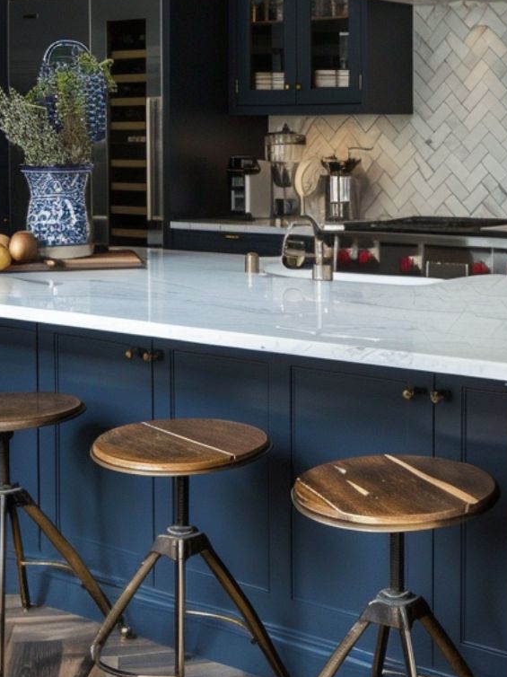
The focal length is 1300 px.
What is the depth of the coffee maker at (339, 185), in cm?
588.3
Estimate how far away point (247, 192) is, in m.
6.07
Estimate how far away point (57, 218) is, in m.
3.85
